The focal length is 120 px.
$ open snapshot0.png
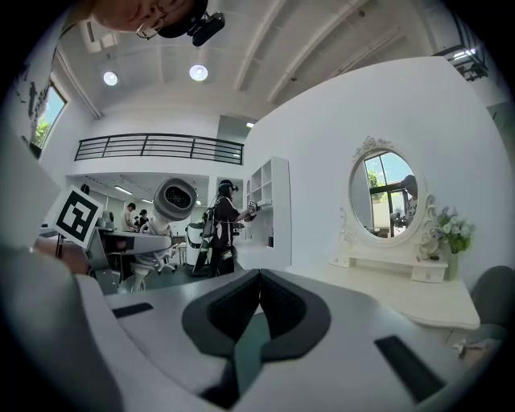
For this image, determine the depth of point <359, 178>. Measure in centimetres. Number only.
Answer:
71.4
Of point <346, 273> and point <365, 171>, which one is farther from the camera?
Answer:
point <365, 171>
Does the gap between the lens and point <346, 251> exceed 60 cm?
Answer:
Yes
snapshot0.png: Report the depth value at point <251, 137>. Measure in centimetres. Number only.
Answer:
307.2
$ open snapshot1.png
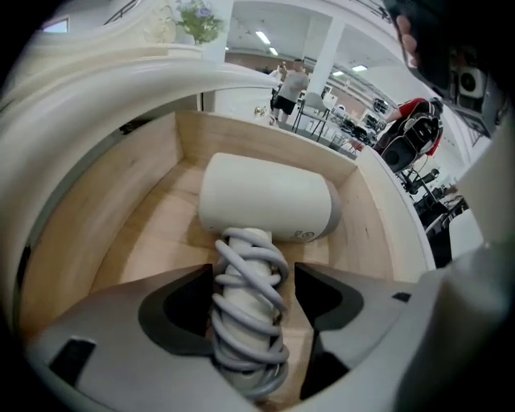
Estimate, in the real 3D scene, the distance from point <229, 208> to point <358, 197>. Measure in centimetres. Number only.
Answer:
14.1
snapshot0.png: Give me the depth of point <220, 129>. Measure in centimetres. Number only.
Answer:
414.0
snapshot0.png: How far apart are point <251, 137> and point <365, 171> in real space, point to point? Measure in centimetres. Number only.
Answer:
306.4
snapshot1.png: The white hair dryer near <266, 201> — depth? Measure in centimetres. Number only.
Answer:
7.9
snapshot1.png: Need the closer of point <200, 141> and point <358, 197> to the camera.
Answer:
point <358, 197>
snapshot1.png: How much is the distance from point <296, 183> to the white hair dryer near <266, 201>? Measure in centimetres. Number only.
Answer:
2.6
